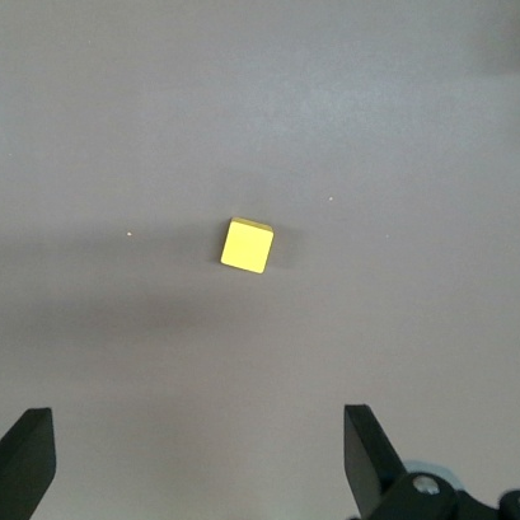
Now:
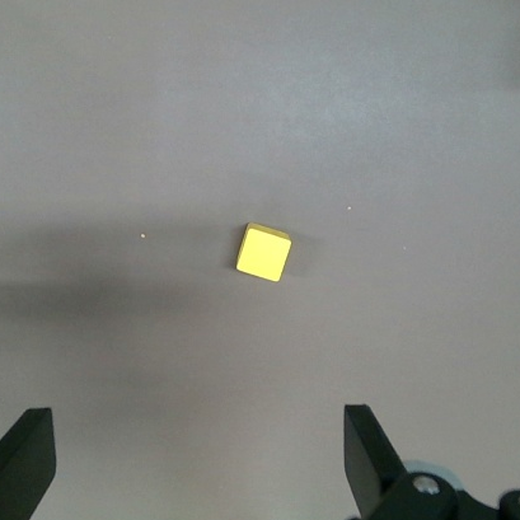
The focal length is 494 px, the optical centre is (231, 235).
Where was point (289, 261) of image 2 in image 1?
[272, 252]
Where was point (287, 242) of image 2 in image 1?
[270, 234]
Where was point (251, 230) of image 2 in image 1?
[234, 224]
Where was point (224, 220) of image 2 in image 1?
[208, 215]
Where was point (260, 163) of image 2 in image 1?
[240, 158]
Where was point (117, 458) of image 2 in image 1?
[112, 457]
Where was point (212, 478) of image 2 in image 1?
[208, 475]
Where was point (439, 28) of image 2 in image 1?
[410, 19]
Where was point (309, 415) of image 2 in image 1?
[301, 407]
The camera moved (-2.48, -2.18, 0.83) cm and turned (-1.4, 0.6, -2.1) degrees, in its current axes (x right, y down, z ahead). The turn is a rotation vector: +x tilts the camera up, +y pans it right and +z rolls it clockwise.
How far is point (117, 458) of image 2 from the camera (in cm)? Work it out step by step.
Same point in image 1: (112, 457)
Lens distortion: small
Corrected for the turn = (112, 457) rotated by (1.4, -0.6, 2.1) degrees = (100, 439)
Parallax in y = 439 - 458 = -19 px
Pixels from centre = 439 - 235 = 204 px
Depth = (focal length × move down - pixels from centre × move ahead) / parallax = (494 × (-2.18) - 204 × 0.83) / (-19) = (-1076.92 - 169.32) / (-19) = -1246.24 / (-19) = 65.6 cm
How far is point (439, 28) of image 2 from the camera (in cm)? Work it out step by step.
Same point in image 1: (410, 19)
Lens distortion: small
Corrected for the turn = (410, 19) rotated by (1.4, -0.6, 2.1) degrees = (414, 12)
Parallax in x = 414 - 439 = -25 px
Pixels from centre = 414 - 231 = 183 px
Depth = (focal length × move right - pixels from centre × move ahead) / parallax = (494 × (-2.48) - 183 × 0.83) / (-25) = (-1225.12 - 151.89) / (-25) = -1377.01 / (-25) = 55.1 cm
